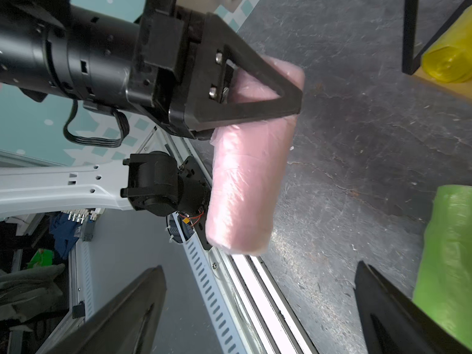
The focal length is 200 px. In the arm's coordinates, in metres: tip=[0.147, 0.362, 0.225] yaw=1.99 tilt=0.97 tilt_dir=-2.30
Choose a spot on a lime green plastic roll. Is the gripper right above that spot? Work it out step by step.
Lime green plastic roll: pixel (463, 259)
Going straight down, the gripper lands at: (343, 267)
Error right in the picture ≈ 0.109 m
Error up in the picture ≈ 0.009 m
Picture right, in the arm's axes = (cos(yaw), sin(yaw)) = (cos(1.99), sin(1.99)) = (-0.407, 0.913)
Picture up, in the arm's axes = (-sin(yaw), cos(yaw)) = (-0.913, -0.407)
Move = error right · picture right + error up · picture up = 0.109 · (-0.407, 0.913) + 0.009 · (-0.913, -0.407) = (-0.053, 0.096) m
Goal = tip + move = (0.147, 0.362) + (-0.053, 0.096) = (0.094, 0.458) m
Length of the move = √((-0.053)² + 0.096²) = 0.110 m
Lined up (within 0.02 m)? 0.110 ≥ 0.02, so no
